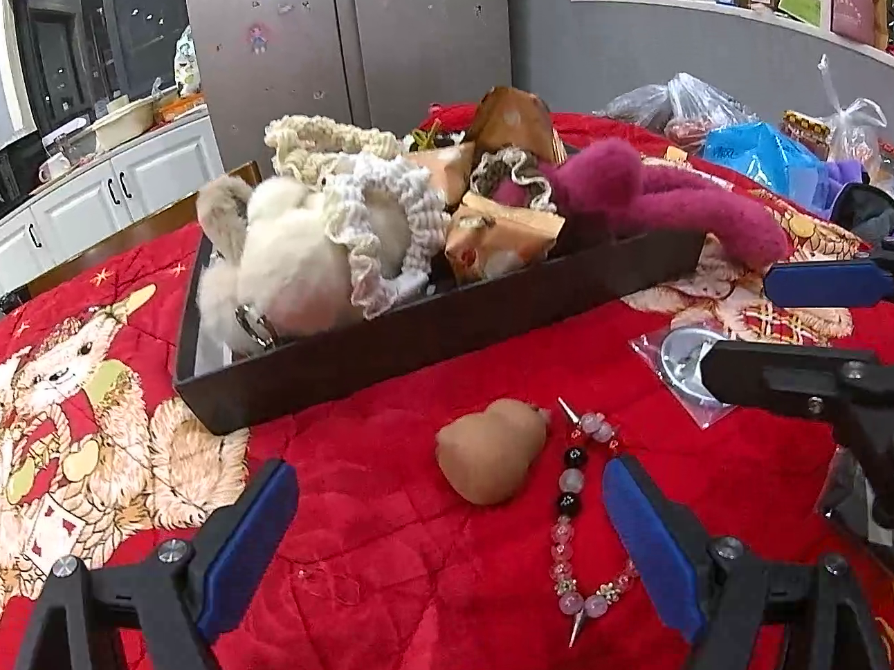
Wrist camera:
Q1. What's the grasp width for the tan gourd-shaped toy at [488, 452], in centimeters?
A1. 4.2 centimeters

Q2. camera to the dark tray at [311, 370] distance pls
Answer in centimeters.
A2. 17.7 centimeters

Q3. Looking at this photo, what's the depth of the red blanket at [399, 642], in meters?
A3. 0.112 meters

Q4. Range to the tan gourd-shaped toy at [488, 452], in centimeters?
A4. 14.1 centimeters

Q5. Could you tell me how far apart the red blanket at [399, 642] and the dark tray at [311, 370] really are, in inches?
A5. 4.6 inches

